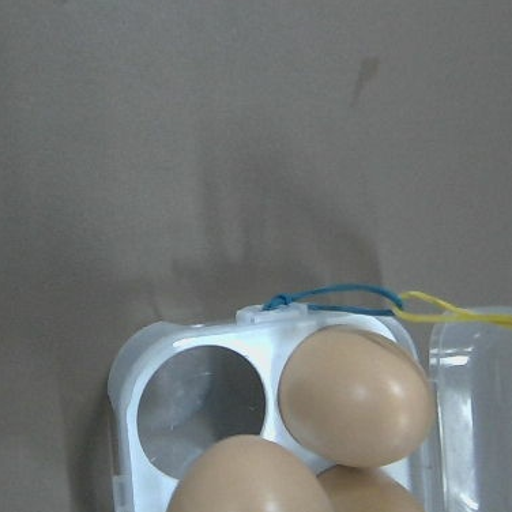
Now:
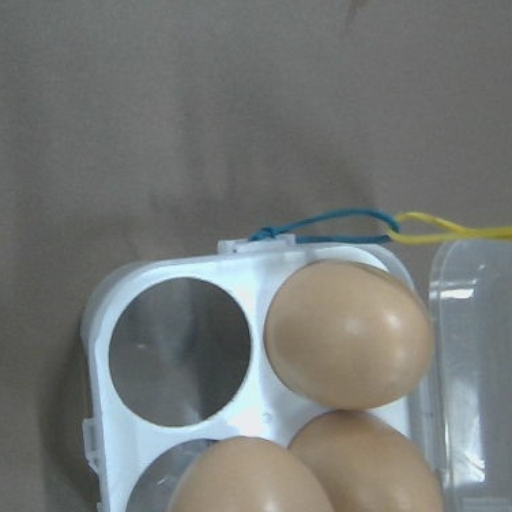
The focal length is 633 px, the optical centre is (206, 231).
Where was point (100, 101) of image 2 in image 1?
[127, 173]
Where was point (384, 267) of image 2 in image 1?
[389, 334]
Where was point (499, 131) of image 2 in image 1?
[497, 193]
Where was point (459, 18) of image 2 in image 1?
[460, 88]
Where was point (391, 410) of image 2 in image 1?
[394, 466]
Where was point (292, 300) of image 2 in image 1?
[303, 364]
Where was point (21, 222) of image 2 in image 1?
[54, 286]
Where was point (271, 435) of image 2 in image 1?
hidden
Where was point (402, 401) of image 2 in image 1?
[404, 459]
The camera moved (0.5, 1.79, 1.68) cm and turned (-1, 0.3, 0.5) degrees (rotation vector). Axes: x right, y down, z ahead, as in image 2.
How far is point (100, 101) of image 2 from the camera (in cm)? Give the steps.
Match in image 1: (127, 173)
Lens distortion: small
Corrected for the turn = (127, 173) rotated by (1, -0.3, -0.5) degrees = (123, 163)
Shift in y = 163 - 101 = 62 px
Pixels from centre = 163 - 231 = -68 px
Depth = (focal length * move down - pixels from centre * move ahead) / shift = (633 * 1.79 - (-68) * 1.68) / 62 = (1133.07 - (-114.24)) / 62 = 1247.31 / 62 = 20.1 cm
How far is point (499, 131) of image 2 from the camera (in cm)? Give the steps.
Match in image 1: (497, 193)
Lens distortion: small
Corrected for the turn = (497, 193) rotated by (1, -0.3, -0.5) degrees = (493, 179)
Shift in y = 179 - 131 = 48 px
Pixels from centre = 179 - 231 = -52 px
Depth = (focal length * move down - pixels from centre * move ahead) / shift = (633 * 1.79 - (-52) * 1.68) / 48 = (1133.07 - (-87.36)) / 48 = 1220.43 / 48 = 25.4 cm
